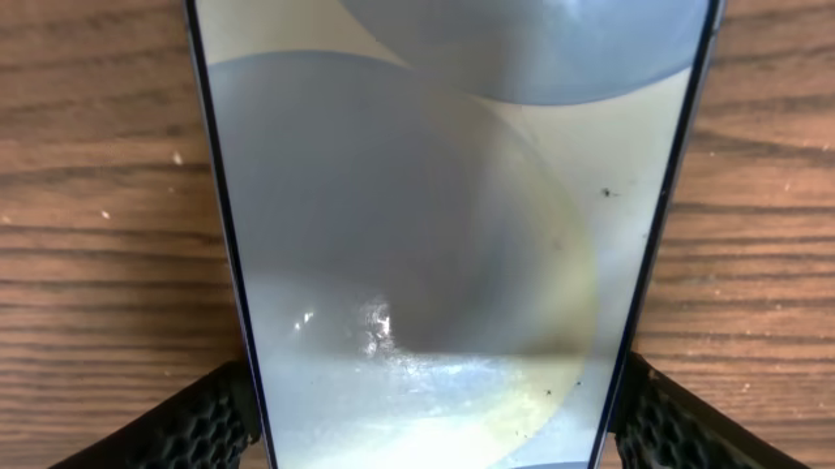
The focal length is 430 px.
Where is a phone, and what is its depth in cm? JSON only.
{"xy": [448, 134], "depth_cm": 6.8}
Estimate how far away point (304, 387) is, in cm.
8.9
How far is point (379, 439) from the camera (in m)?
0.10
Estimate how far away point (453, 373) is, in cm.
8.7
